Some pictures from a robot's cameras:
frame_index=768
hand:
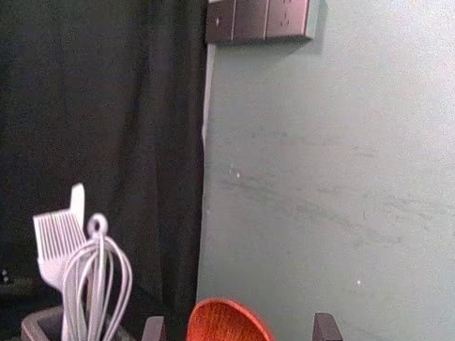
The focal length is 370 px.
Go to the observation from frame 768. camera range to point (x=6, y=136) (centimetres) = 72
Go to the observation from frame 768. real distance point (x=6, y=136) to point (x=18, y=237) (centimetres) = 22
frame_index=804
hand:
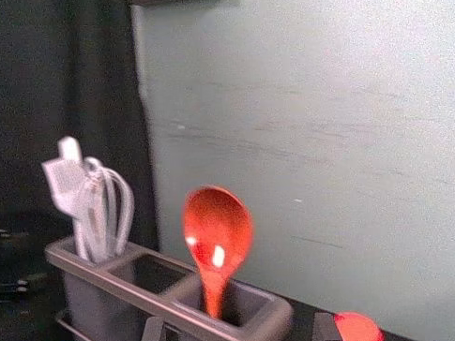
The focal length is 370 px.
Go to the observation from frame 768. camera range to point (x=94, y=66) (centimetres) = 78
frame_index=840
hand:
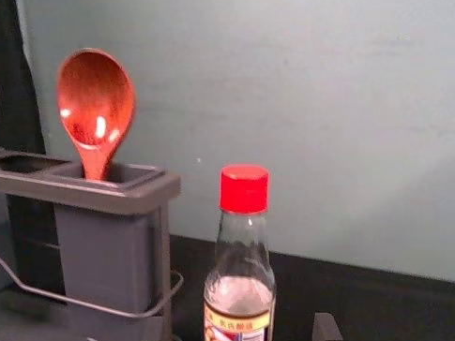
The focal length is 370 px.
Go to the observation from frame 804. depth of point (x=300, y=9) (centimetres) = 73
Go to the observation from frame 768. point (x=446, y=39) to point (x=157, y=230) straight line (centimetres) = 73
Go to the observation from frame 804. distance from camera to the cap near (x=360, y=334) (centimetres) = 22
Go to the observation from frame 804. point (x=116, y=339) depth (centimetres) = 35
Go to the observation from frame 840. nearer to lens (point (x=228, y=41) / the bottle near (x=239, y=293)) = bottle near (x=239, y=293)
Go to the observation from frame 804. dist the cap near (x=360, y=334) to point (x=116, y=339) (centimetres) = 24
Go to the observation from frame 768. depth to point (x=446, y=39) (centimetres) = 58
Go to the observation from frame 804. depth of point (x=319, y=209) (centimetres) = 81
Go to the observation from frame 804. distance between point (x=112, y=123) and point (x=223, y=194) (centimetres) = 76
